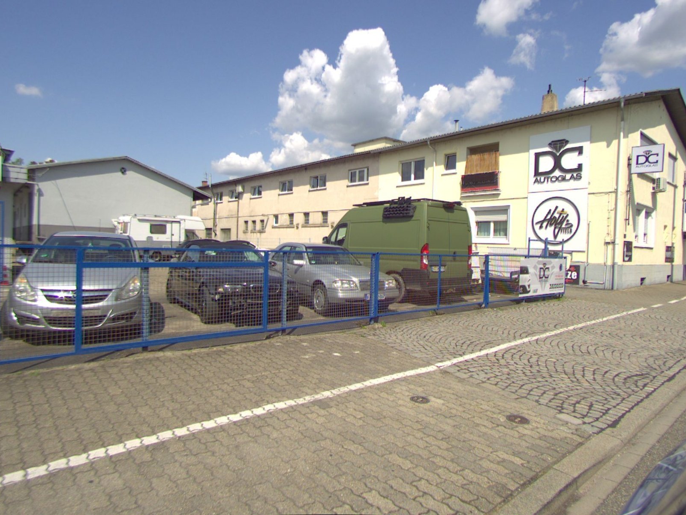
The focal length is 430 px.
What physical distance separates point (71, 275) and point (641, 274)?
68.3 ft

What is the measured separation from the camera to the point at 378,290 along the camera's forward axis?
841cm

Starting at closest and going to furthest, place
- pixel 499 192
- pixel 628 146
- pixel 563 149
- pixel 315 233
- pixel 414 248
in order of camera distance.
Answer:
pixel 414 248
pixel 628 146
pixel 563 149
pixel 499 192
pixel 315 233

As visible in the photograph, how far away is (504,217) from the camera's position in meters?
20.9

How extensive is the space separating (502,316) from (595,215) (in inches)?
451

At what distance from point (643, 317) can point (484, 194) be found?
1242 cm

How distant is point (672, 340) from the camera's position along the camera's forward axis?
24.5 ft

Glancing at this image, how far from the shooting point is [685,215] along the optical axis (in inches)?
934

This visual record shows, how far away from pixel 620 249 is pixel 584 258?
1.37 meters

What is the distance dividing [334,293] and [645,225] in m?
17.3

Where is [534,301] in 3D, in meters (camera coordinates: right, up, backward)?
(5.38, -1.17, -12.17)

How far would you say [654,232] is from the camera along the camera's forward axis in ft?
65.7

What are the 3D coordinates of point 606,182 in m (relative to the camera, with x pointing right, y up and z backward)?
(10.61, 2.92, -17.49)

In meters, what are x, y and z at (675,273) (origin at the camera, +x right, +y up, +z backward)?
(17.20, -0.80, -22.60)

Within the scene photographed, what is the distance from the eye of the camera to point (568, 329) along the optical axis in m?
7.90

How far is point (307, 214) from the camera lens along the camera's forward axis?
32377mm

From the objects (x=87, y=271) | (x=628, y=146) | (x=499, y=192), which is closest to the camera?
(x=87, y=271)

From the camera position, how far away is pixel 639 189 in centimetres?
1789

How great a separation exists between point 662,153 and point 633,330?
15878mm

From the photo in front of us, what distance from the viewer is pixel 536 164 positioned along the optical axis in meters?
19.5

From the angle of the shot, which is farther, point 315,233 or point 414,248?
point 315,233

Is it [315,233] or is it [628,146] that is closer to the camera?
[628,146]

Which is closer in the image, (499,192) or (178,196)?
(499,192)
